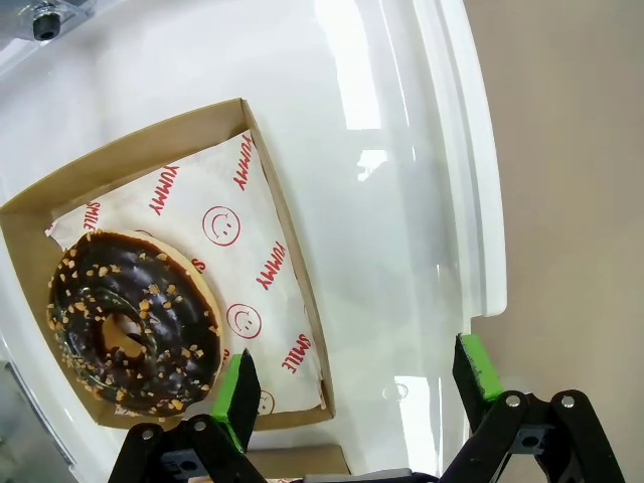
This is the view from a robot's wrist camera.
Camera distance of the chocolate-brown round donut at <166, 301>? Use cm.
Depth: 14.2 centimetres.
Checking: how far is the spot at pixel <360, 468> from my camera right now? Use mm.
Approximately 194 millimetres.
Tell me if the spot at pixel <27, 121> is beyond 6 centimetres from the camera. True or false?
true
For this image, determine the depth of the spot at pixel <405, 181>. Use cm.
14.7 centimetres, roughly.
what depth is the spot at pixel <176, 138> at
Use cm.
That's 13.6 centimetres.
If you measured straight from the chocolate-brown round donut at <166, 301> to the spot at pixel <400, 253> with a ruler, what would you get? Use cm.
I'd say 10.2 centimetres.
